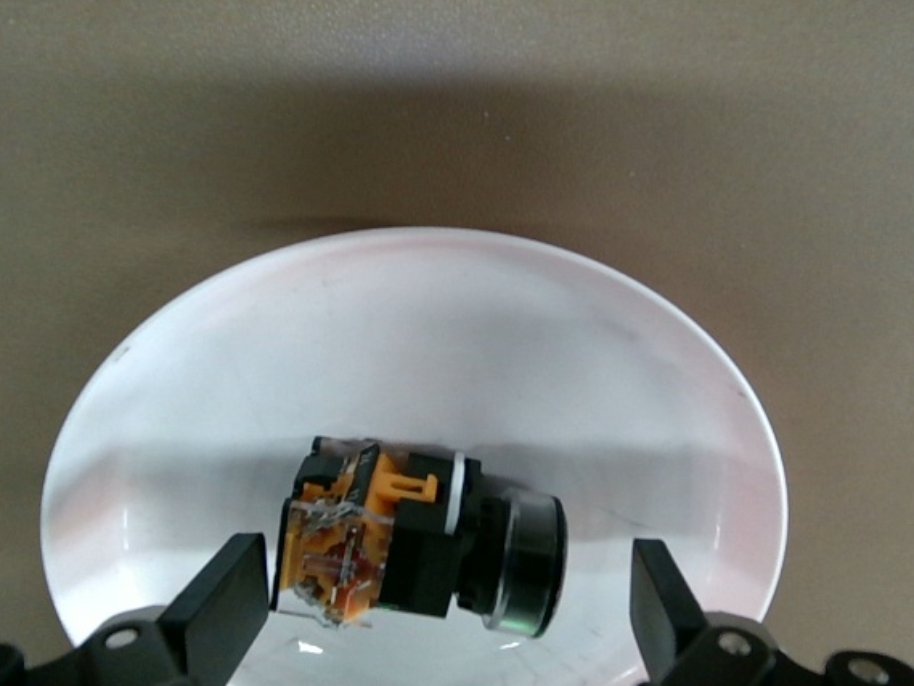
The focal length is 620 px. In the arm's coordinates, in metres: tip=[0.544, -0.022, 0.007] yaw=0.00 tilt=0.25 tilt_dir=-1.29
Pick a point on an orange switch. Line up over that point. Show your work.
Orange switch: pixel (420, 537)
Where the gripper would land: (454, 553)
Offset right in the picture ≈ -0.008 m
Offset up in the picture ≈ 0.020 m
Picture right, in the arm's axes = (cos(yaw), sin(yaw)) = (cos(0.00), sin(0.00)) = (1.000, 0.000)
Picture up, in the arm's axes = (-sin(yaw), cos(yaw)) = (0.000, 1.000)
Move = offset right * picture right + offset up * picture up = -0.008 * (1.000, 0.000) + 0.020 * (0.000, 1.000) = (-0.008, 0.020) m
New position = tip + move = (0.544, -0.022) + (-0.008, 0.020) = (0.536, -0.002) m
Length of the move = sqrt((-0.008)^2 + 0.020^2) = 0.022 m
Lined up before moving (within 0.02 m)? 0.022 >= 0.02, so no
